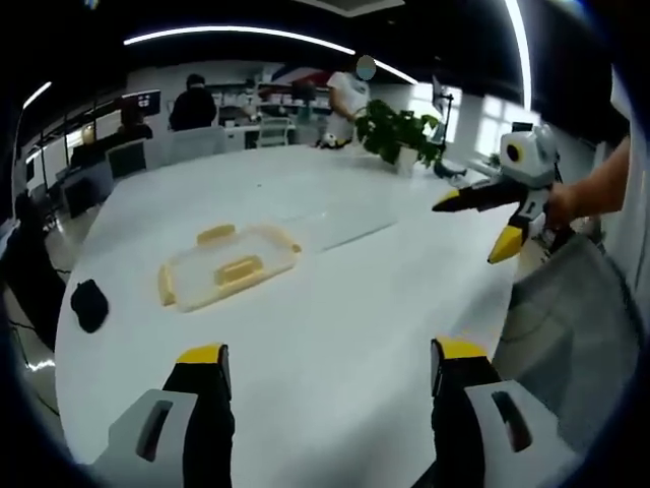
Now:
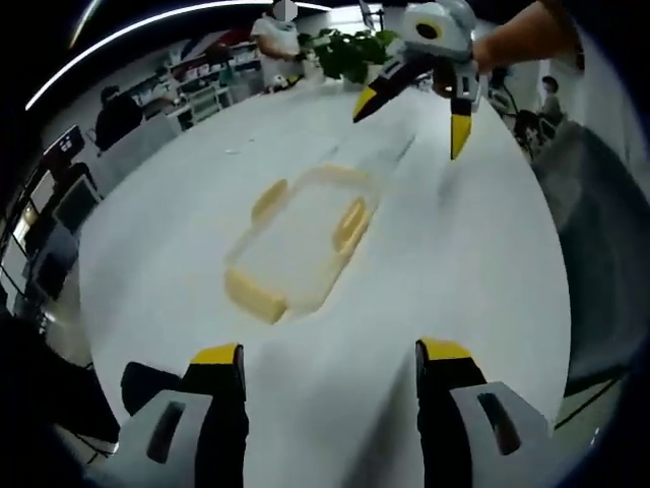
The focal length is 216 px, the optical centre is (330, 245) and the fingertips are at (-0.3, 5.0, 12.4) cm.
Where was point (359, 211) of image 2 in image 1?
[247, 266]
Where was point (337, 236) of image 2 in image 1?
[219, 274]
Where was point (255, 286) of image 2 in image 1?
[168, 282]
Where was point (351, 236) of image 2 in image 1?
[235, 281]
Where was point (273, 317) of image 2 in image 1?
[166, 303]
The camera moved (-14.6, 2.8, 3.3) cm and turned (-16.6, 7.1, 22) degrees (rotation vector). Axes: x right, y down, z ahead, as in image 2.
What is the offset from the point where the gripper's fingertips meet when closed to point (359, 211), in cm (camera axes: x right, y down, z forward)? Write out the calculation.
Same point in image 1: (247, 266)
Lens distortion: small
Without the rotation = (247, 266) rotated by (16.6, -7.1, -22) degrees = (219, 240)
Shift in x = 219 - 359 = -140 px
Pixels from centre = 219 - 330 = -111 px
Depth = (focal length * move right - pixels from centre * move ahead) / shift = (216 * (-14.6) - (-111) * 3.3) / (-140) = (-3153.6 - (-366.3)) / (-140) = -2787.3 / (-140) = 19.9 cm
Right of the camera = (x - centre x) * depth / focal length = (359 - 330) * 19.9 / 216 = 2.7 cm
Down from the camera = (y - centre y) * depth / focal length = (211 - 245) * 19.9 / 216 = -3.1 cm
Offset = (right, down, depth) - fingertips = (2.7, -3.1, 19.9) - (-0.3, 5.0, 12.4) = (3.0, -8.1, 7.5) cm
Would the fingertips close on that exact spot? no
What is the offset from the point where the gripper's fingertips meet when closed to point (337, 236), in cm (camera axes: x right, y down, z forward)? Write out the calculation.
Same point in image 1: (219, 274)
Lens distortion: too large to triangulate
Depth by eye ~ 17.7 cm
Right of the camera = (x - centre x) * depth / focal length = (337 - 330) * 17.7 / 216 = 0.6 cm
Down from the camera = (y - centre y) * depth / focal length = (236 - 245) * 17.7 / 216 = -0.7 cm
Offset = (right, down, depth) - fingertips = (0.6, -0.7, 17.7) - (-0.3, 5.0, 12.4) = (0.9, -5.7, 5.3) cm
Would the fingertips close on that exact spot? no
